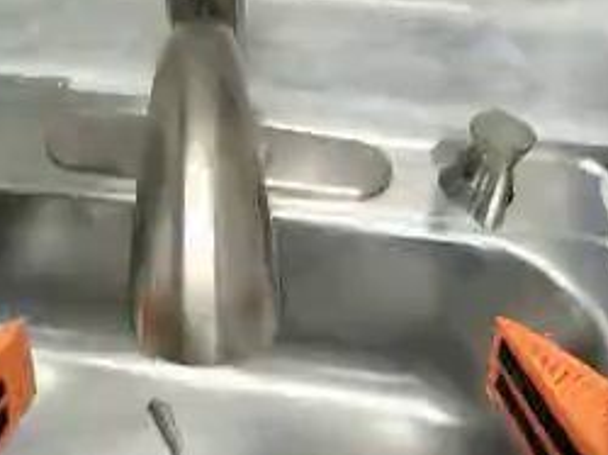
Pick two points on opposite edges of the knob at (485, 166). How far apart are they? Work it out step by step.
True size ~ 7.0 cm
Opposite edges: (466, 206), (512, 114)
Size in the image = sqrt((512 - 466)**2 + (206 - 114)**2) = 103 px
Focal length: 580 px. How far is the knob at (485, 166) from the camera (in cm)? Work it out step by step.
Depth = focal length * true size / size in the image = 580 * 7.0 / 103 = 39.4 cm
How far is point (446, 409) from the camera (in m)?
0.52
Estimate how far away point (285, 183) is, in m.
0.42
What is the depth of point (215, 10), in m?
0.32
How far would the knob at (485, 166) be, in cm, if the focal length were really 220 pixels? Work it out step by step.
Depth = focal length * true size / size in the image = 220 * 7.0 / 103 = 15.0 cm
